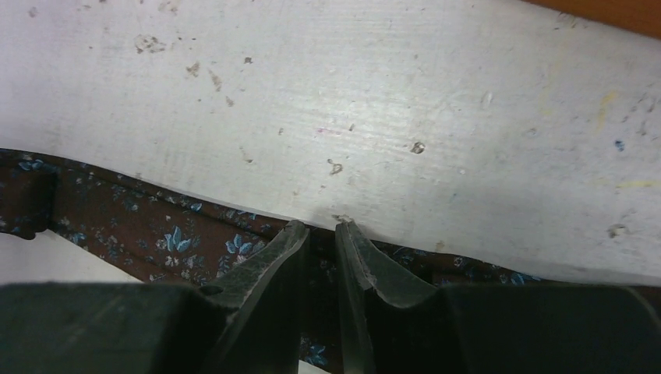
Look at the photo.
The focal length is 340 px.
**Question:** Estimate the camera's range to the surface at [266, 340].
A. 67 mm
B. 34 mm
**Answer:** A

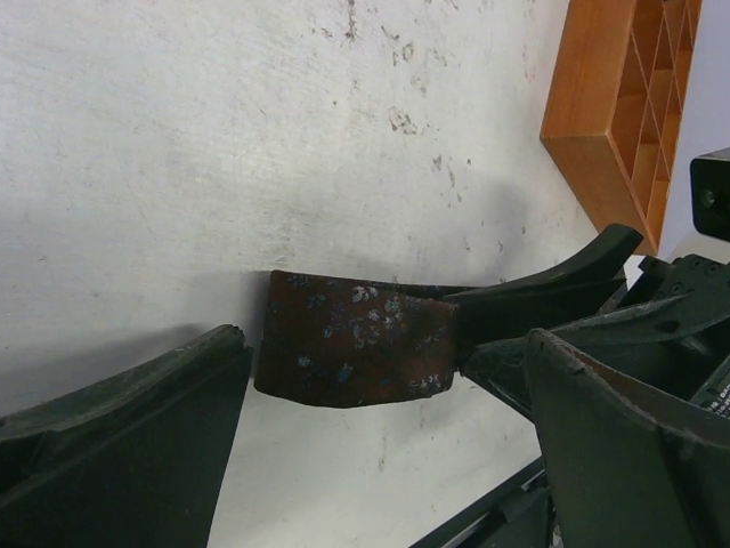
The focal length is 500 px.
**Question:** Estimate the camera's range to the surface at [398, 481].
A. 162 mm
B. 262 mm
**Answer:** B

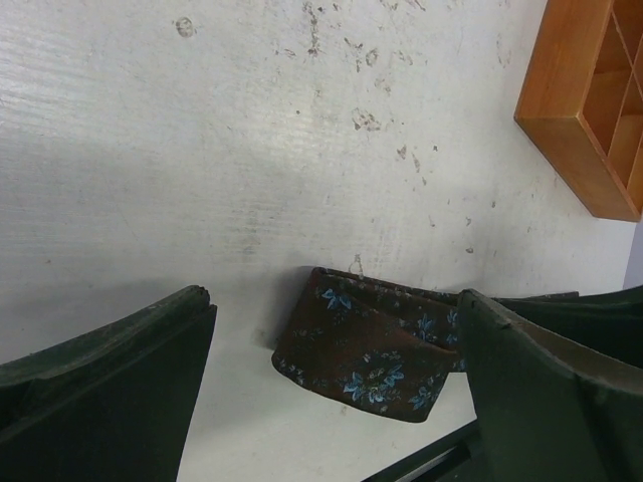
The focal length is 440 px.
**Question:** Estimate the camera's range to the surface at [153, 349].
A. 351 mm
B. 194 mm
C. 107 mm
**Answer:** C

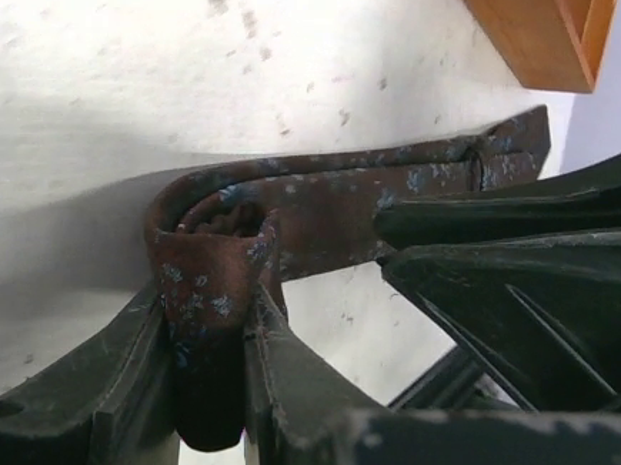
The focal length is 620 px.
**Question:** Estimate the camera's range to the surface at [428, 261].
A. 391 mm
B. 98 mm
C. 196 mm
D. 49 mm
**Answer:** C

